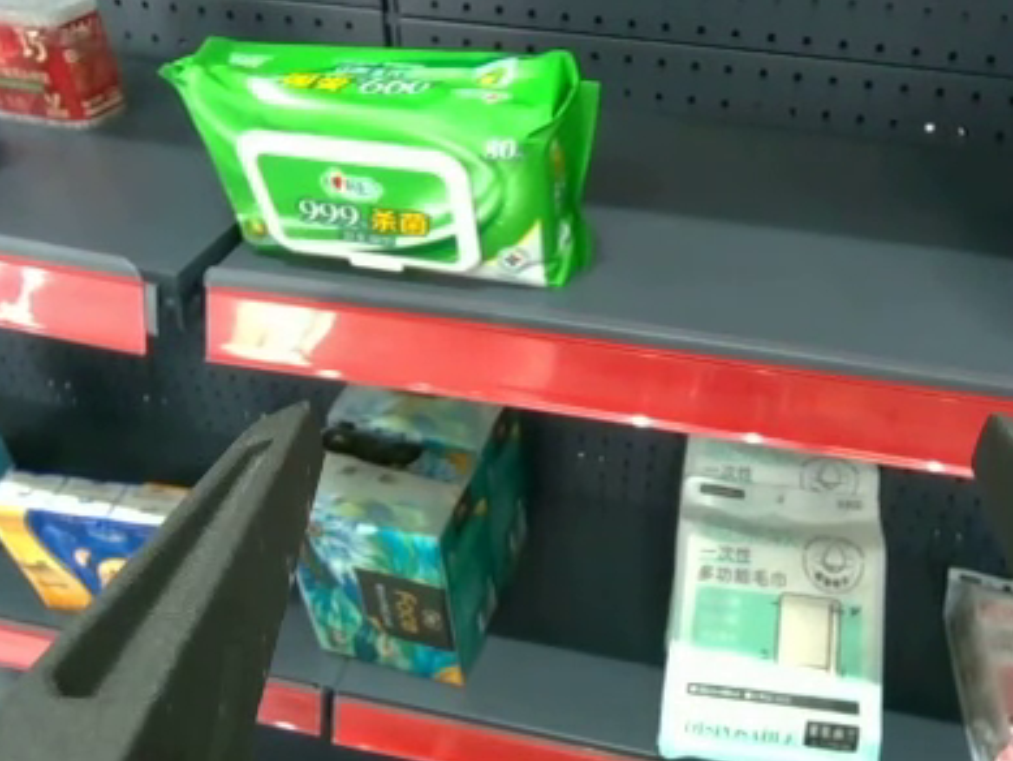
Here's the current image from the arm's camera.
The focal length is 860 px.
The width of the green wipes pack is 102 mm.
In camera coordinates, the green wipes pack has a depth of 377 mm.
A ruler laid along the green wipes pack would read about 177 mm.
